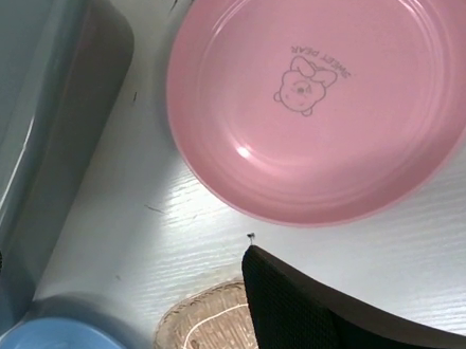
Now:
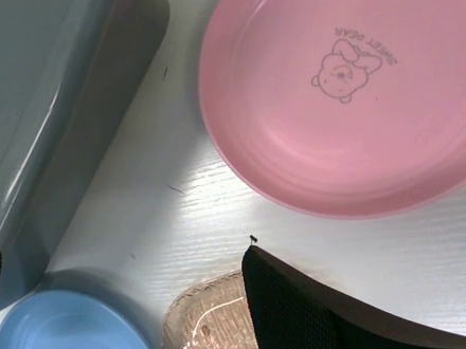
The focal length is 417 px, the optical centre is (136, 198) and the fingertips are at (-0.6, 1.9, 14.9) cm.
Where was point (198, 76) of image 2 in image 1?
[166, 99]
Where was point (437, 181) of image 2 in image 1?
[399, 184]
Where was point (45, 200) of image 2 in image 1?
[27, 229]
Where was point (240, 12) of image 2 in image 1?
[201, 35]
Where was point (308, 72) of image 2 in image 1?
[270, 89]
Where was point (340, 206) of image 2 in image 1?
[312, 214]
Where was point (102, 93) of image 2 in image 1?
[75, 120]
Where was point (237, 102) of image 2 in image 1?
[205, 120]
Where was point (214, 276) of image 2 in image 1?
[198, 291]
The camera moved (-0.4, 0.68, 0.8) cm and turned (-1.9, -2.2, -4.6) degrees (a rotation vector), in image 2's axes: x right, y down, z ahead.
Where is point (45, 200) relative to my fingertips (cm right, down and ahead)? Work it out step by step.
Match in image 1: (27, 229)
Lens distortion: small
With the camera's turn undone = (27, 229) rotated by (1.9, 2.2, 4.6) degrees = (43, 207)
Disparity in y = 207 - 200 = 7 px, too small to triangulate
Depth ~ 30.5 cm
Right of the camera = (x - centre x) * depth / focal length = (45 - 136) * 30.5 / 417 = -6.7 cm
Down from the camera = (y - centre y) * depth / focal length = (200 - 198) * 30.5 / 417 = 0.1 cm
Offset = (right, down, depth) - fingertips = (-6.7, 0.1, 30.5) - (-0.6, 1.9, 14.9) = (-6.1, -1.8, 15.6) cm
Between the fingers? no
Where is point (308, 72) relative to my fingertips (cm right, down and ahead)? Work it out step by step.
Match in image 1: (270, 89)
Lens distortion: small
With the camera's turn undone = (270, 89) rotated by (1.9, 2.2, 4.6) degrees = (298, 85)
Disparity in y = 85 - 72 = 13 px
Pixels from centre = 85 - 198 = -113 px
Depth = (focal length * move down - pixels from centre * move ahead) / disparity = (417 * 0.68 - (-113) * 0.8) / 13 = (283.56 - (-90.4)) / 13 = 373.96 / 13 = 28.8 cm
Right of the camera ~ 12.0 cm
Down from the camera ~ -8.8 cm
Offset = (right, down, depth) - fingertips = (12.0, -8.8, 28.8) - (-0.6, 1.9, 14.9) = (12.6, -10.7, 13.9) cm
Between the fingers? no
